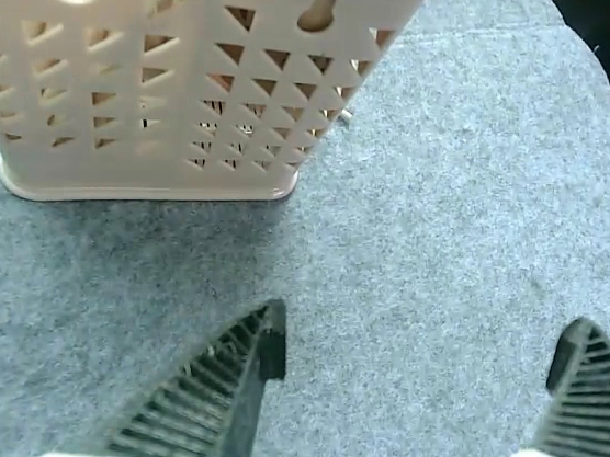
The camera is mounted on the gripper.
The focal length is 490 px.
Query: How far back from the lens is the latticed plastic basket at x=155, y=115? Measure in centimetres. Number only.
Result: 19.4
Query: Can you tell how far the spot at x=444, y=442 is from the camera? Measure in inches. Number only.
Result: 10.1
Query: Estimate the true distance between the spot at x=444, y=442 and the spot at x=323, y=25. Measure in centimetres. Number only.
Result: 21.1
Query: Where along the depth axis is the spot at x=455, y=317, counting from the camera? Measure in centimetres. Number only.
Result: 28.7
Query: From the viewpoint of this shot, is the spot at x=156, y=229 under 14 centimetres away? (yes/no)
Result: no
